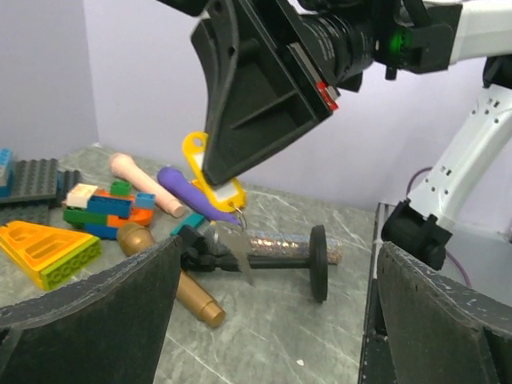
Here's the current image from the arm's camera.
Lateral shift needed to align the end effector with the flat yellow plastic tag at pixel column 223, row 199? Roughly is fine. 3 centimeters to the left.
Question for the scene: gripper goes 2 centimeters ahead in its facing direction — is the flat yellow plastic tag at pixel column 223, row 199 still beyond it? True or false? True.
